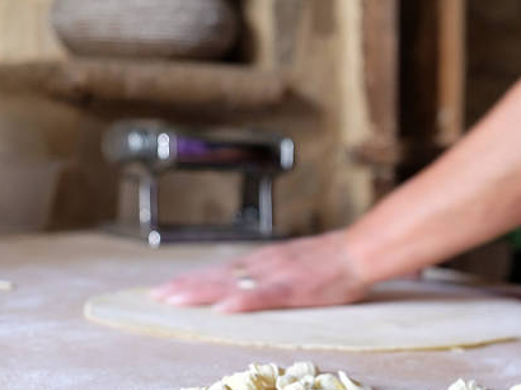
Q1. Quick one: depth of the metal pasta roller, in meters?
A1. Approx. 1.47 m

Q2. Quick one: depth of the point at (54, 215), in meters?
A2. Approx. 1.73 m

Q3. Quick one: depth of the point at (203, 147), in meters?
A3. Approx. 1.46 m

